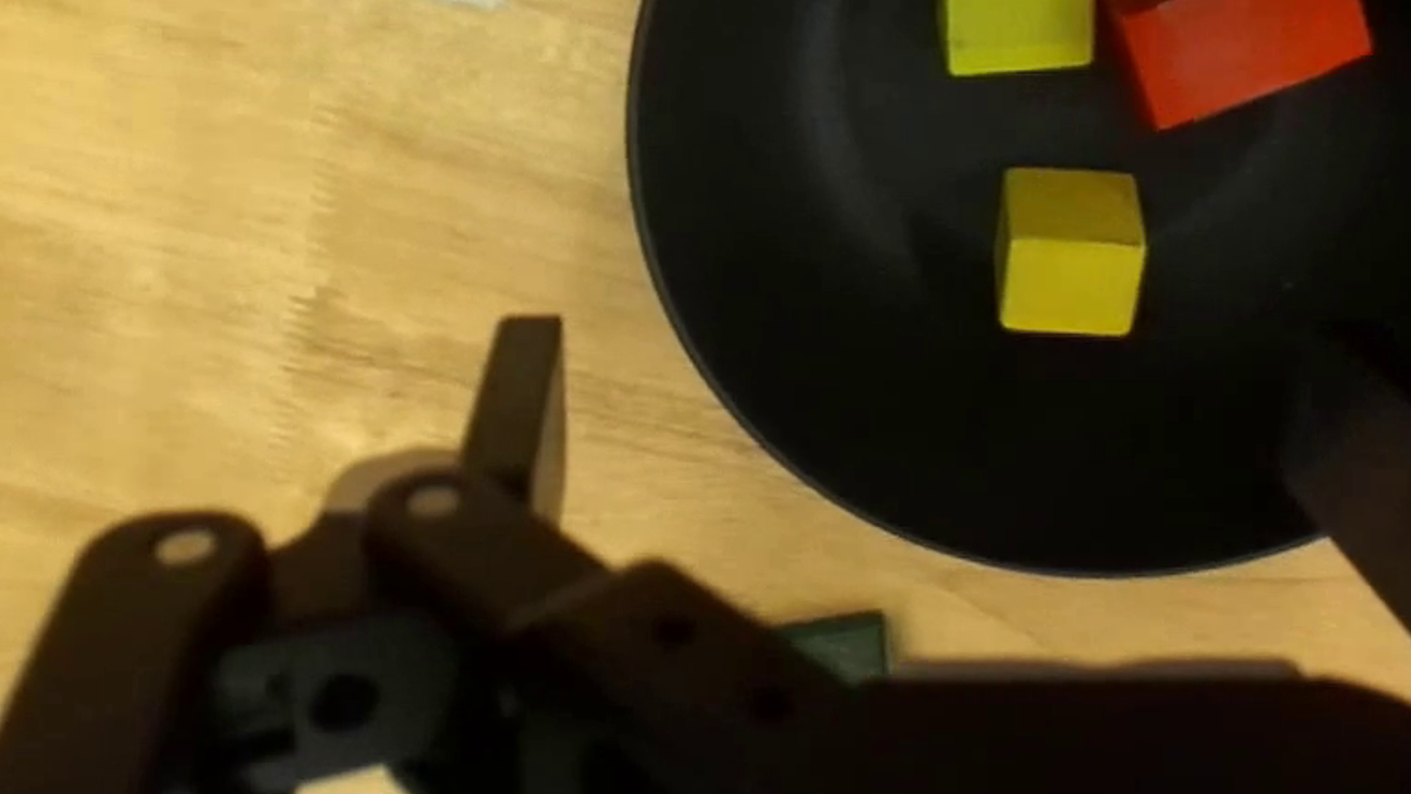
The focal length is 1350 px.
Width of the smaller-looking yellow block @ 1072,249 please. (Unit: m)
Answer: It measures about 0.029 meters.
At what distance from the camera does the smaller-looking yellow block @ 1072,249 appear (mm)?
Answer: I'd estimate 274 millimeters.
